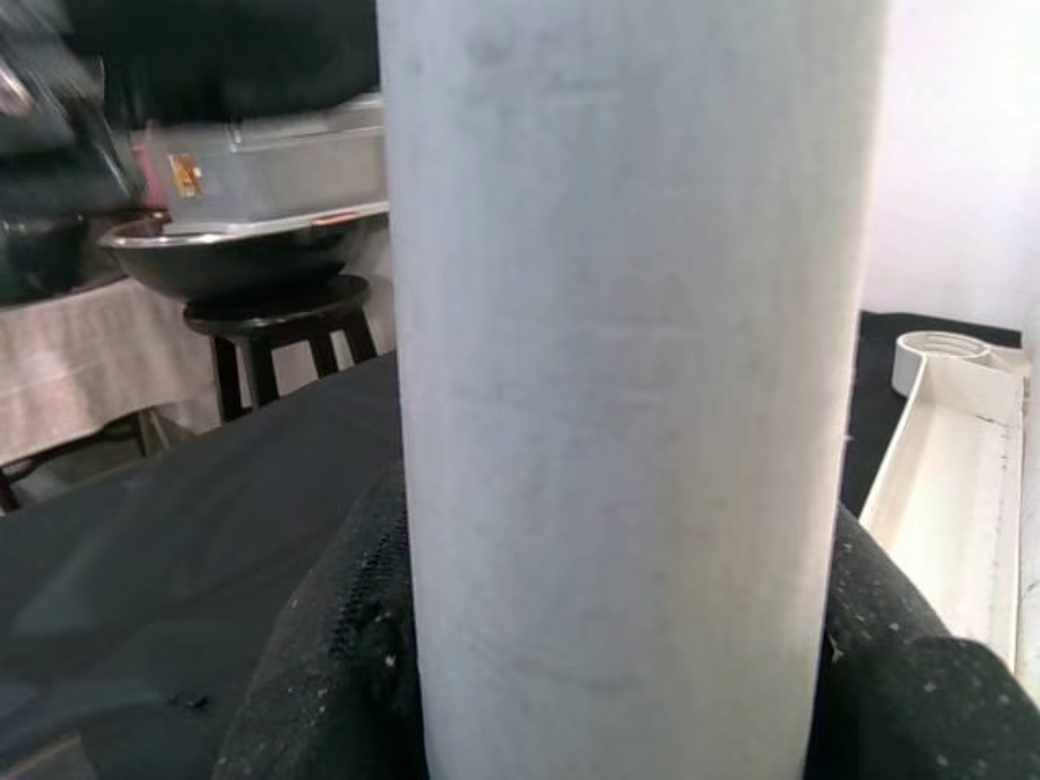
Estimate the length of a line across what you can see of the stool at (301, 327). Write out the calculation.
Actual span ≈ 20.3 cm
Edges: (213, 361), (362, 305)
Span in pixels = √((362 - 213)² + (361 - 305)²) = 159 px
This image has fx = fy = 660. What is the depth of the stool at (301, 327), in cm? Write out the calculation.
Distance from the camera = focal length × actual span / span in pixels = 660 × 20.3 / 159 = 84.3 cm
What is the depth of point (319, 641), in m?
0.06
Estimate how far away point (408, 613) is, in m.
0.06
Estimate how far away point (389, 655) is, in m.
0.06
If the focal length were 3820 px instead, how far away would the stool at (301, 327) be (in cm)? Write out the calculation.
Distance from the camera = focal length × actual span / span in pixels = 3820 × 20.3 / 159 = 487.7 cm
